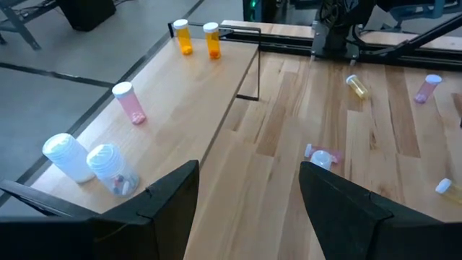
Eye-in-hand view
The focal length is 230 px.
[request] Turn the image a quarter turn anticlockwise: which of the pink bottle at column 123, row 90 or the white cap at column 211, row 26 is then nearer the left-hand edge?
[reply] the white cap
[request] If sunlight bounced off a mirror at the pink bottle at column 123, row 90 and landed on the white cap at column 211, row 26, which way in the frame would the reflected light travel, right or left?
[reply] right
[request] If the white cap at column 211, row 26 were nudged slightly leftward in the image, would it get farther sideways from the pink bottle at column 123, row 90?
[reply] no
